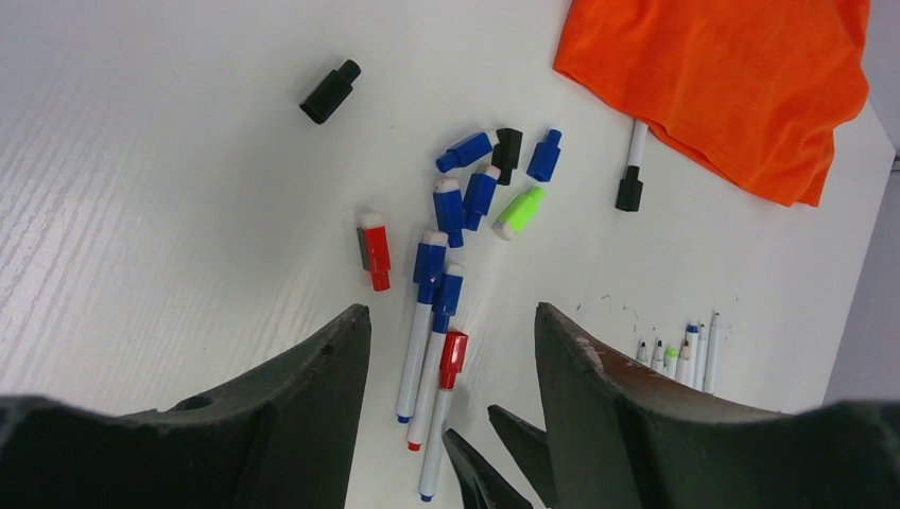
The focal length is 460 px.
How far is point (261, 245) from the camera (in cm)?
21.8
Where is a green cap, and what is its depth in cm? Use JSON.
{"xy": [514, 217], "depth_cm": 28.4}
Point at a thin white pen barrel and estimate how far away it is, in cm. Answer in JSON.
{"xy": [417, 434], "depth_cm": 27.3}
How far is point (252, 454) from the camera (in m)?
0.06
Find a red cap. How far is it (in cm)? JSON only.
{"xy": [454, 344], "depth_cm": 27.2}
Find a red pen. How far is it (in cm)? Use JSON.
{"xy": [369, 232], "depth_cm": 23.4}
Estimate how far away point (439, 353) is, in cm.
27.4
